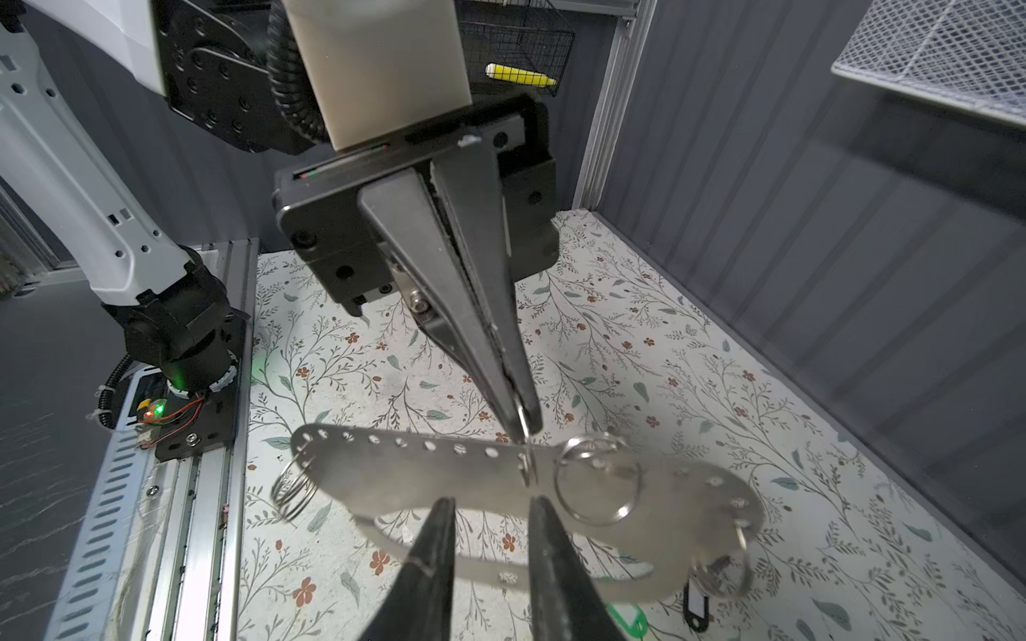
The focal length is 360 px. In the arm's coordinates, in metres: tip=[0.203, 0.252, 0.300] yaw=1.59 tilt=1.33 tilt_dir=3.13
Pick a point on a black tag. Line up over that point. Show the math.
Black tag: pixel (696, 608)
Spot straight below the gripper: below the picture
Error right in the picture ≈ 0.223 m
Error up in the picture ≈ 0.044 m
Picture right, in the arm's axes = (cos(yaw), sin(yaw)) = (cos(1.59), sin(1.59)) = (-0.019, 1.000)
Picture up, in the arm's axes = (-sin(yaw), cos(yaw)) = (-1.000, -0.019)
Move = error right × picture right + error up × picture up = 0.223 × (-0.019, 1.000) + 0.044 × (-1.000, -0.019) = (-0.048, 0.222) m
Target = tip + move = (0.203, 0.252) + (-0.048, 0.222) = (0.155, 0.474) m
Distance to move = √((-0.048)² + 0.222²) = 0.227 m
Lined up before the move (within 0.02 m)? 0.227 ≥ 0.02, so no
